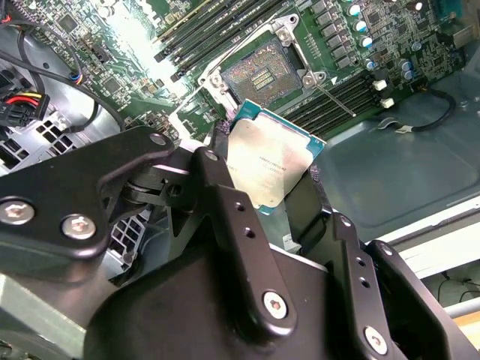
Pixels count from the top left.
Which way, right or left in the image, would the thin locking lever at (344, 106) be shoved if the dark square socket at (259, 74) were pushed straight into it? right
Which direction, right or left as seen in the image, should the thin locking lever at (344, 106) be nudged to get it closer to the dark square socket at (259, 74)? left
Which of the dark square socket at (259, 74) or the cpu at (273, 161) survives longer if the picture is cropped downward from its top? the cpu
